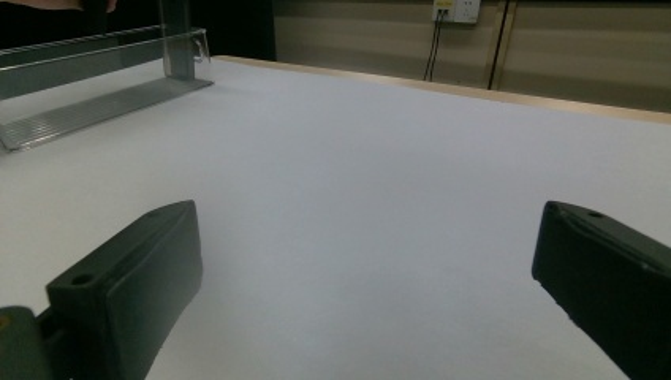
Query: How far is the surface at (295, 165) from me, looking through this camera, in centimeters?
Result: 29.1
Query: Where along the depth axis is the case seen at (178, 40), counting from the camera, in centimeters?
Result: 42.7
Query: For this photo, is the ridged tray seen at (95, 108) or the surface at (518, 288) closer to the camera?
Result: surface at (518, 288)
Query: What's the distance to the surface at (610, 125) from the camera position, in centimeters?
Result: 33.3
